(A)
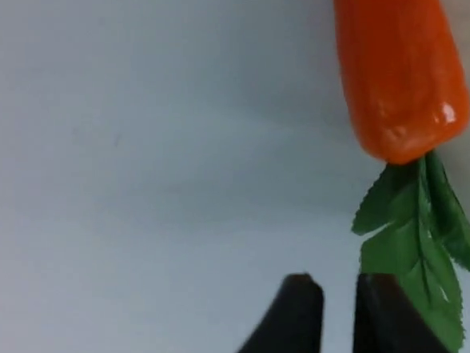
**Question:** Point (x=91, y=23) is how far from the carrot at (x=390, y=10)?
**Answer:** 0.107 m

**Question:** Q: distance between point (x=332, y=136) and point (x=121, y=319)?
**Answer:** 0.108 m

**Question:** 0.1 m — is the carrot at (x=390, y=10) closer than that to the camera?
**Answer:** no

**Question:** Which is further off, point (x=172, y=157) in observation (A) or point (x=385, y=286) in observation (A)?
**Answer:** point (x=172, y=157) in observation (A)

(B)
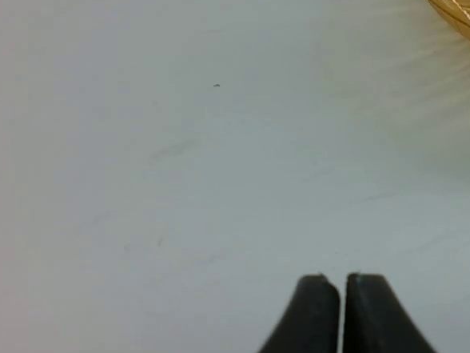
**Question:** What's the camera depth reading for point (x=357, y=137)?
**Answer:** 0.324 m

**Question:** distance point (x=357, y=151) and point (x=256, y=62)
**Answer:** 0.095 m

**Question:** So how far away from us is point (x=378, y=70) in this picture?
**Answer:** 0.356 m

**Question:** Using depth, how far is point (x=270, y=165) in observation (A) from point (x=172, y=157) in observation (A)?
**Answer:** 0.036 m

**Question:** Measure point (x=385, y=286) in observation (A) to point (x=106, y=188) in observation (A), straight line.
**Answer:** 0.181 m

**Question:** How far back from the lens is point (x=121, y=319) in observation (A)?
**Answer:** 0.289 m

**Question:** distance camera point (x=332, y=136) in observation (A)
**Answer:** 0.264 m

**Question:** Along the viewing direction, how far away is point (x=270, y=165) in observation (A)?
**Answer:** 0.269 m

